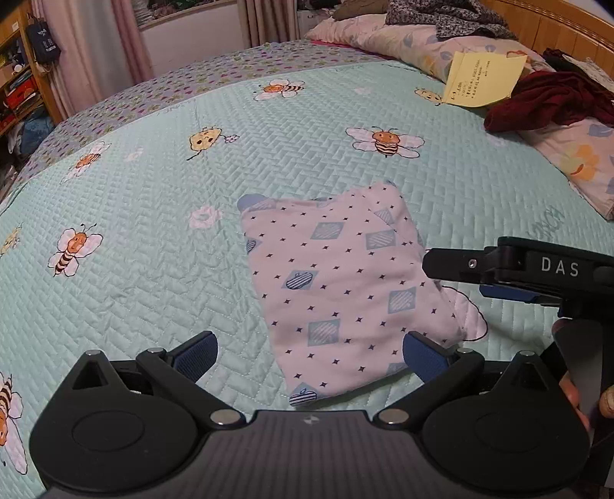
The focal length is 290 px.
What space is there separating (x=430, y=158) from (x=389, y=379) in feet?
1.22

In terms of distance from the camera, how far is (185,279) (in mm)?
315

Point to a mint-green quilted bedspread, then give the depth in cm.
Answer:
(153, 200), 41.9 cm

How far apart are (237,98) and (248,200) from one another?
523 mm

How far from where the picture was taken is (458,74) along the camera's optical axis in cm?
58.9

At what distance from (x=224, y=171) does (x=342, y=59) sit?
2.791ft

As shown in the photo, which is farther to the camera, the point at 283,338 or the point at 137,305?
the point at 137,305

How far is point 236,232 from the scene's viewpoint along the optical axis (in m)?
0.35

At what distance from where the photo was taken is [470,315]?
0.27 metres

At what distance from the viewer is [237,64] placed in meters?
1.01

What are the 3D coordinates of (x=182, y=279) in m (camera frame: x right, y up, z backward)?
(-0.151, -0.016, -0.316)

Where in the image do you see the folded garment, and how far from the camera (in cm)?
[345, 296], 26.1 cm

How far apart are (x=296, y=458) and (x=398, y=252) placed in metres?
0.26

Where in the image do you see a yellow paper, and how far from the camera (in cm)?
(483, 79), 53.5 cm

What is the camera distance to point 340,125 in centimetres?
52.0

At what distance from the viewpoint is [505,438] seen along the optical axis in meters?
0.04

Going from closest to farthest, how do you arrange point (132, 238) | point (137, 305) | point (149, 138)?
point (137, 305) < point (132, 238) < point (149, 138)

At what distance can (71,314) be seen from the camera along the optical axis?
0.944 ft

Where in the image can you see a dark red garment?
[548,102]

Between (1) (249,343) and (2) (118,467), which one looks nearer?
(2) (118,467)

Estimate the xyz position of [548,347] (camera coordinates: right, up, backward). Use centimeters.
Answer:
(27.2, -9.3, -23.3)
